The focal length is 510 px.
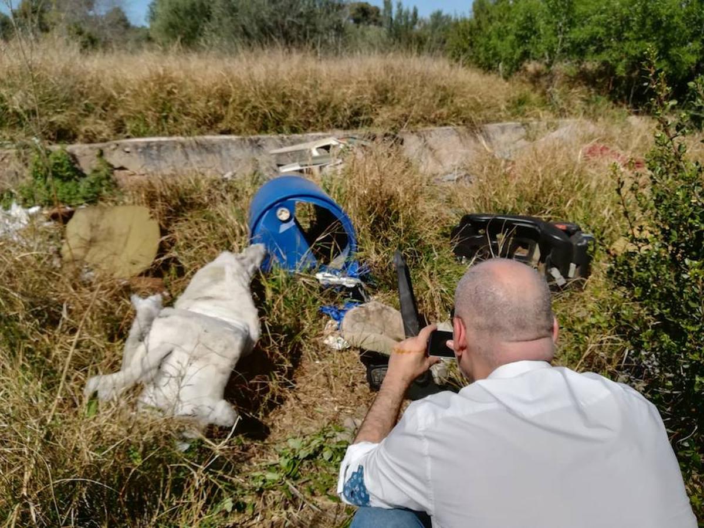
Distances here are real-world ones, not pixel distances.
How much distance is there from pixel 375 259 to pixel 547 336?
2.31 metres

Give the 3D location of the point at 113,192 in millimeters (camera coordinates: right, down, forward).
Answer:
(-2192, -661, 4703)

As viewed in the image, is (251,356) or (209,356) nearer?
(209,356)

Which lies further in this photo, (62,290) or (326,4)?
(326,4)

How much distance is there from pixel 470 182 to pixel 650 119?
159 inches

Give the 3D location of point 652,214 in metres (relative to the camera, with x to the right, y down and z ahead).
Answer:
(1.71, -0.28, 2.92)

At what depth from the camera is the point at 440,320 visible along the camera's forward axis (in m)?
3.41

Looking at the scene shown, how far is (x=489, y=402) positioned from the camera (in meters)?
1.27

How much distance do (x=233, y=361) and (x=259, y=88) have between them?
4.26 meters

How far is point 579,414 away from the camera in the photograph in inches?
48.3

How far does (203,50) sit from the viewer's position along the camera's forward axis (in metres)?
9.31

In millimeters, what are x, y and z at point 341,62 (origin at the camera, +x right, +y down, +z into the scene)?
(-159, -2949, 7488)

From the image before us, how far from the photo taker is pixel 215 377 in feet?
8.02

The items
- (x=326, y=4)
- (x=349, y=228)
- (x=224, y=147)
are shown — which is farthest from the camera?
(x=326, y=4)

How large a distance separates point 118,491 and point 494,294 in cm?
168

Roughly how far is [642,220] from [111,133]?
5064mm

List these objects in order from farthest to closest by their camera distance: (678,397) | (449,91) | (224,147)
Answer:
(449,91), (224,147), (678,397)

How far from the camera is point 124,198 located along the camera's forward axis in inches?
177

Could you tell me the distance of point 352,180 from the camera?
13.5ft

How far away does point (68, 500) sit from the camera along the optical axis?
6.40ft

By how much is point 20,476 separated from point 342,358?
1745mm

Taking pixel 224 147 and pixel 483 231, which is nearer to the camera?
pixel 483 231

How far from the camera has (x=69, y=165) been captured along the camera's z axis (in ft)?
15.3
